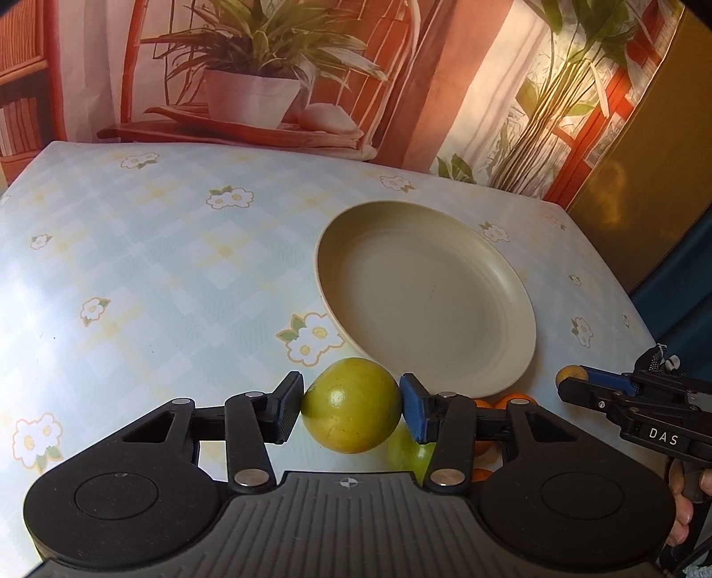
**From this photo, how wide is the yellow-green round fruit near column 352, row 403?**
4.2 cm

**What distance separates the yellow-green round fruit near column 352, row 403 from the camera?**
12.4 cm

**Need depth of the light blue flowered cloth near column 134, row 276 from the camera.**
21.0 cm

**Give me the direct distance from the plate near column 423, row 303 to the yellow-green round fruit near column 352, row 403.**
15.8 cm

